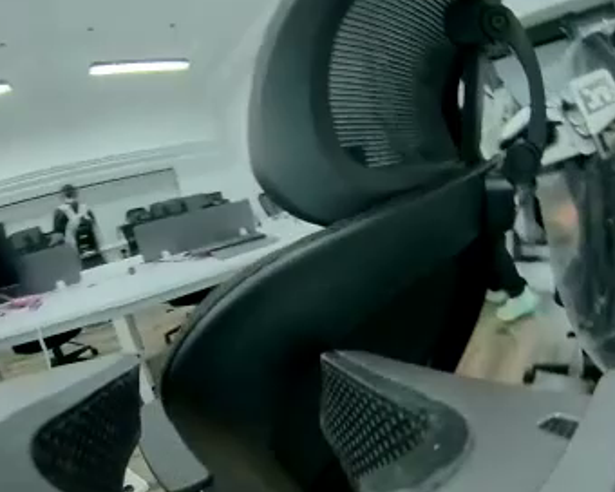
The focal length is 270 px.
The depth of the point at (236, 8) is 2.74 m.
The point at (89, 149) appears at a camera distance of 3.16 m.
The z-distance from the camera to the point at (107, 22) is 2.01 m.
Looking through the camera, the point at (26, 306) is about 0.87 m away.
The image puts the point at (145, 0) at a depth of 2.00 m.
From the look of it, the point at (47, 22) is 1.50 m from the camera.
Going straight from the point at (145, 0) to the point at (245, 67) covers 1.86 m.
